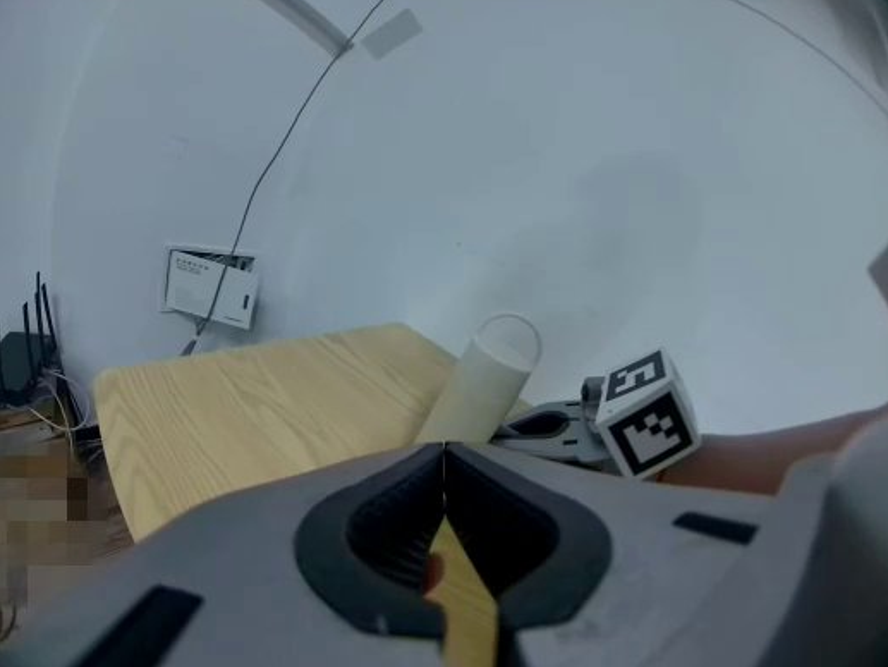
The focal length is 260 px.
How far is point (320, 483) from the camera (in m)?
0.065
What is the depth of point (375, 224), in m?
0.712
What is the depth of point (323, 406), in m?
0.295
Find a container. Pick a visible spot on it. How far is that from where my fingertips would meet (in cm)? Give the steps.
Where the fingertips would meet: pixel (456, 429), depth ≈ 11.0 cm
Container: pixel (481, 379), depth ≈ 19.6 cm
Ahead = object depth - fingertip depth = 19.6 - 11.0 = 8.6 cm
Right of the fingertips ≈ 2.5 cm
Down from the fingertips ≈ 0.0 cm
Straight-line distance = √(ahead² + right² + down²) = √(8.6² + 2.5² + 0.0²) = 9.0 cm
